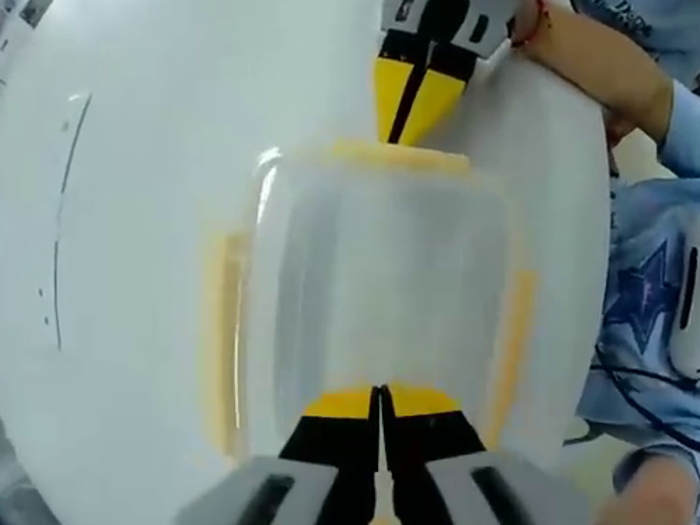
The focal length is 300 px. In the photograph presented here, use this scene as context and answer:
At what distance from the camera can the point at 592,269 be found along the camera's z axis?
191 mm

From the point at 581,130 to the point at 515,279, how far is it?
15.9 centimetres

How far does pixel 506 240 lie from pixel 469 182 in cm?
5.0

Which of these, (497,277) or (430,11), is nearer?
(430,11)

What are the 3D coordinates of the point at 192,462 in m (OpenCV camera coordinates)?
(-0.153, 0.190, 0.202)

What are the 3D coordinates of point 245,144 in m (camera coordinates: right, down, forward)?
(-0.078, -0.084, 0.195)

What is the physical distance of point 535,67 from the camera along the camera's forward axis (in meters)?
0.19

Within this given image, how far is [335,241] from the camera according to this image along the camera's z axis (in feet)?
0.64

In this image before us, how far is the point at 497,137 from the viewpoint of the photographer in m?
0.19

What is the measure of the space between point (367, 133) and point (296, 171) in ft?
0.18

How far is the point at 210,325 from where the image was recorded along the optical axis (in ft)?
0.65

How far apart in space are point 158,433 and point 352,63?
0.37 metres

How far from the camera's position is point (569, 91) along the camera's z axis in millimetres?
187

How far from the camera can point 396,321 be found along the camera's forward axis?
0.20m

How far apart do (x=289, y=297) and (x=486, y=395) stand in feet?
0.54

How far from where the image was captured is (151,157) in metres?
0.20

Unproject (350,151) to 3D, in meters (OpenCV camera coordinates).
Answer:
(0.000, -0.076, 0.193)

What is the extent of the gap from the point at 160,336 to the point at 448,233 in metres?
0.24

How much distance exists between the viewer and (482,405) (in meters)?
0.20
